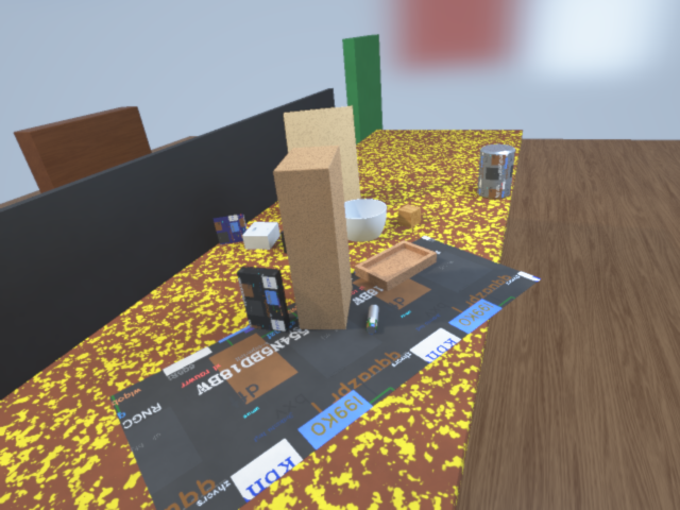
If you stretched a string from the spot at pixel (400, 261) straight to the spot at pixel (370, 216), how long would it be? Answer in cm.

18.8 cm

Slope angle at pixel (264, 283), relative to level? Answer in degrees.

90°

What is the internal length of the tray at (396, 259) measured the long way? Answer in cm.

11.0 cm

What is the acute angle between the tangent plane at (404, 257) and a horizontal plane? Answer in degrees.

0°

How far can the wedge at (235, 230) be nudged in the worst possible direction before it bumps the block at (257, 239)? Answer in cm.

0.8 cm

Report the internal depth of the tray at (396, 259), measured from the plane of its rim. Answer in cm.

1.1 cm

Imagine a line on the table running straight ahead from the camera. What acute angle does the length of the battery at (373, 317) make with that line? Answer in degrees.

11°

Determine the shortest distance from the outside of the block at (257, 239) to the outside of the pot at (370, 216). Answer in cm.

12.7 cm

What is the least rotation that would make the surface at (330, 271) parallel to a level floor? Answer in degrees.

90°

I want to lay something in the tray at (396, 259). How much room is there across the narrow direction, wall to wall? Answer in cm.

6.1 cm

